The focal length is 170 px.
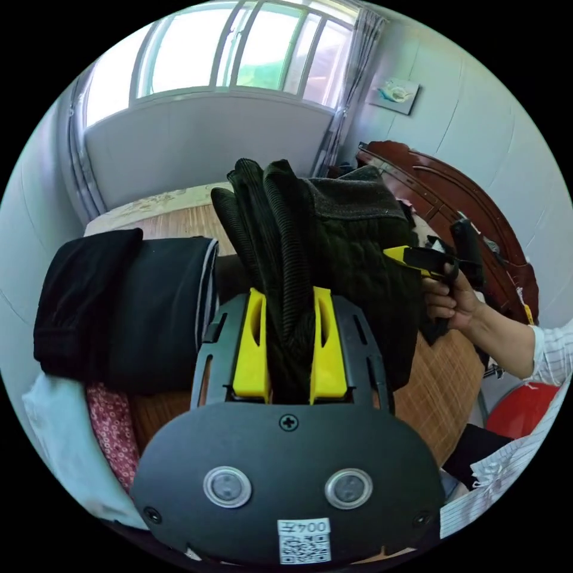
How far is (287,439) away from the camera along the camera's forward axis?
0.042 metres

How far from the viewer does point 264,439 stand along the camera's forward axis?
4.1cm

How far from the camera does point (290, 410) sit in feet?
0.164

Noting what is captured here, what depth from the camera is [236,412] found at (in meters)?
0.048

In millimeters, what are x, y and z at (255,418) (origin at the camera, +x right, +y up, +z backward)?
(-11, -43, -47)

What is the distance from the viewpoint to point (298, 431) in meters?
0.044

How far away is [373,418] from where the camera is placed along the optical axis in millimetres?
45

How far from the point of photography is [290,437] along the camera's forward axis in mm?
42

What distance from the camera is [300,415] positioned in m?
0.048

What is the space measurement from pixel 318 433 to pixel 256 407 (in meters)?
0.023

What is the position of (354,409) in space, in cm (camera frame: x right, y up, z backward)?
(2.4, -4.2, -4.8)

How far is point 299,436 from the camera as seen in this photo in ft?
0.139

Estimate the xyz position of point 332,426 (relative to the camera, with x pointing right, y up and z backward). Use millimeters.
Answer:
(15, -45, -44)
